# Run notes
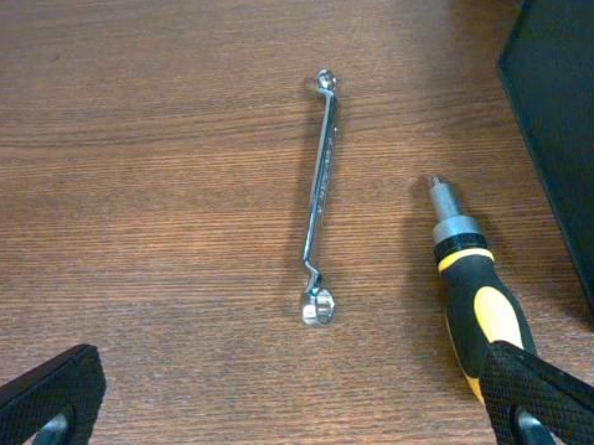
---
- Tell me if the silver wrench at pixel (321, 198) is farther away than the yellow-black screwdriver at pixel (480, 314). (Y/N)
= Y.
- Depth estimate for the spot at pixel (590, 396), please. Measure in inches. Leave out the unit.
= 2.6
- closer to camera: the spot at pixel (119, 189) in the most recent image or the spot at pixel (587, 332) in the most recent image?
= spot at pixel (587, 332) in the most recent image
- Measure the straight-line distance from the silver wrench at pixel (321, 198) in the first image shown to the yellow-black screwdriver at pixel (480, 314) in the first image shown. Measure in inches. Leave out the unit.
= 4.0
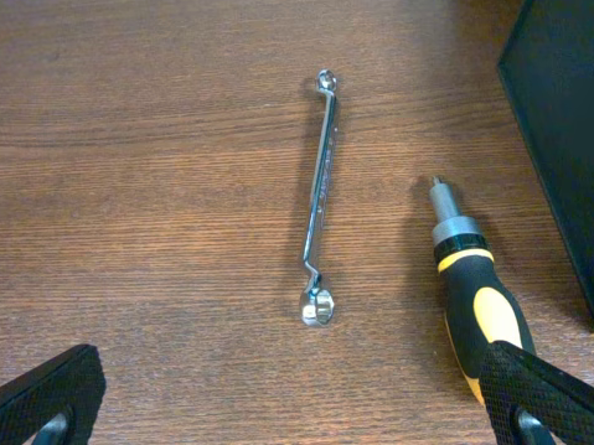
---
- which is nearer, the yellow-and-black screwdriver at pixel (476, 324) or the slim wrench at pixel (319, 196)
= yellow-and-black screwdriver
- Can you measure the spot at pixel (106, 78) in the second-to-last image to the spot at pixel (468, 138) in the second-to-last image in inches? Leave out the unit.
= 10.0
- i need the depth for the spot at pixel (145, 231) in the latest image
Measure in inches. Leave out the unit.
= 8.8
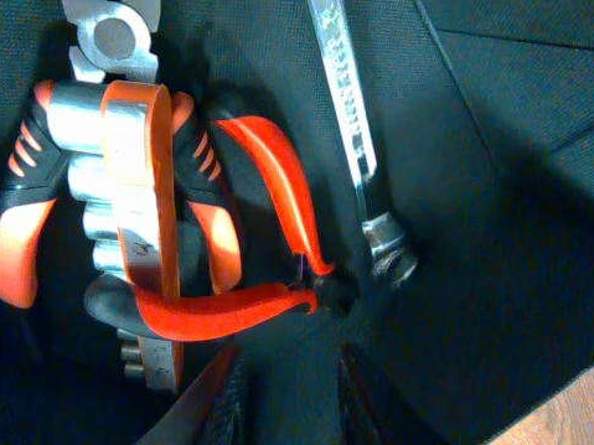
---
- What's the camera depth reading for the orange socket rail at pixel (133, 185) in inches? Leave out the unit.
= 3.7
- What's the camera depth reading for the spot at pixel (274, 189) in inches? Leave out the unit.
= 5.3
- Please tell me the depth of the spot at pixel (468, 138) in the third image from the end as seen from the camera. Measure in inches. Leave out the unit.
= 9.4
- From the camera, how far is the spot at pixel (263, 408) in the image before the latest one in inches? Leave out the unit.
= 6.9
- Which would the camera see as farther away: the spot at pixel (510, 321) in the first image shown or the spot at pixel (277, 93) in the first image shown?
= spot at pixel (277, 93) in the first image shown
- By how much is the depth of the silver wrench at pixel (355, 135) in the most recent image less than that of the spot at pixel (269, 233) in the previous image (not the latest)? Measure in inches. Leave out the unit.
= 3.1
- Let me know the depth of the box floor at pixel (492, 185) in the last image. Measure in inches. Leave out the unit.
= 6.5
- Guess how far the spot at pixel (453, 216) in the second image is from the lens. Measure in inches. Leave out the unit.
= 7.9
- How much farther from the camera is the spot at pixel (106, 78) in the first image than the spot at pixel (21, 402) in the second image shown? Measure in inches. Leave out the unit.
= 8.8
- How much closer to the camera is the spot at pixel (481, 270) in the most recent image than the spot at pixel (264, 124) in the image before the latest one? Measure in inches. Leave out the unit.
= 4.2
